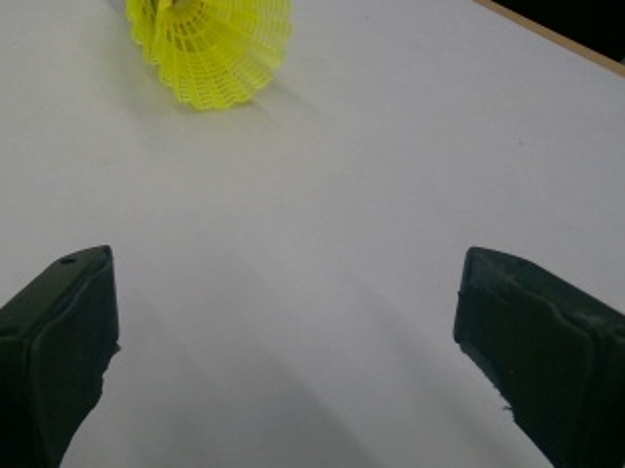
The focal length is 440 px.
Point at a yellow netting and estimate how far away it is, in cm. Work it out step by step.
Pixel: (216, 41)
Edges: (145, 54), (284, 54)
Size in the image = 284 - 145 = 139 px
Actual size ≈ 6.6 cm
Depth = focal length · actual size / size in the image = 440 · 6.6 / 139 = 20.9 cm
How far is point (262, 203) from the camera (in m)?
0.17
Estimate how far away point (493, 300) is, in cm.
8.4
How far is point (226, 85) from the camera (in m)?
0.21
